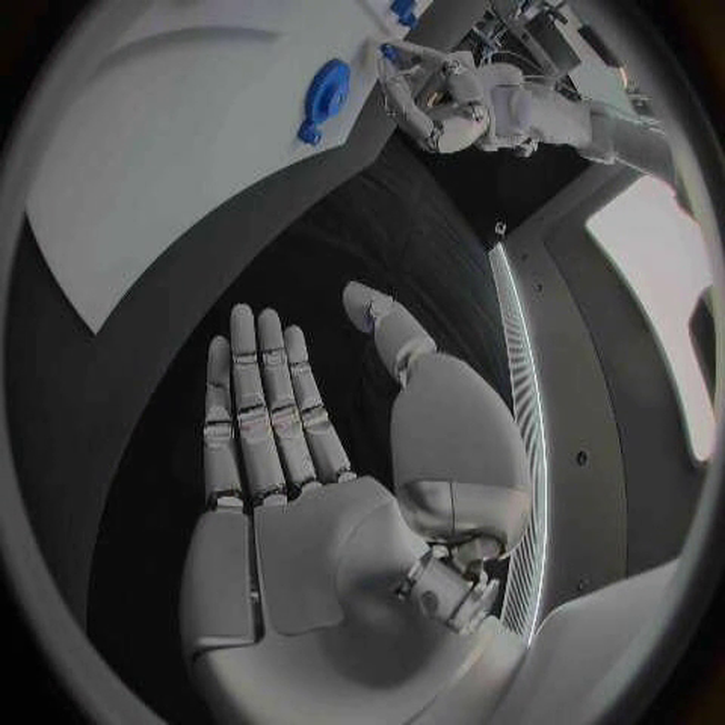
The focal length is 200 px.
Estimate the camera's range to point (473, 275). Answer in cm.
It's about 156.6 cm away.
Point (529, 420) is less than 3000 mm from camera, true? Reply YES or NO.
YES
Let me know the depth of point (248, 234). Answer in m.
Maybe 0.215 m.
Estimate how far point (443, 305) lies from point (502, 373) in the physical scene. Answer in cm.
It comes to 71.6 cm.
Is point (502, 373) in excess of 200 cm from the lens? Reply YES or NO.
NO
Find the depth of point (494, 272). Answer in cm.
Roughly 207.6 cm.
